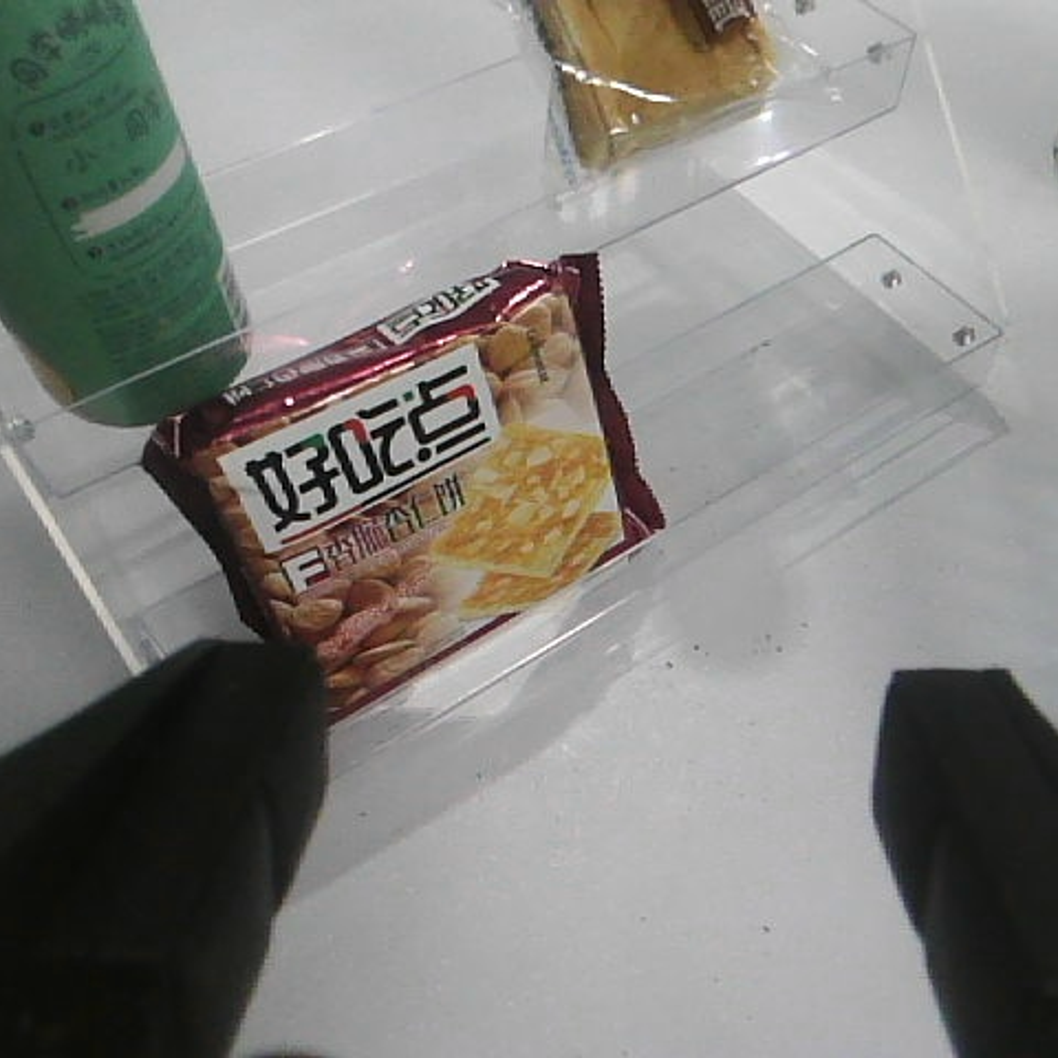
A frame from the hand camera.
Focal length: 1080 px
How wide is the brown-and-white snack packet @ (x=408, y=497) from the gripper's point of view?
About 13.4cm.
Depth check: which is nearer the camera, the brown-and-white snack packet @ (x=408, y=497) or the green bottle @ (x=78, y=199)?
The green bottle.
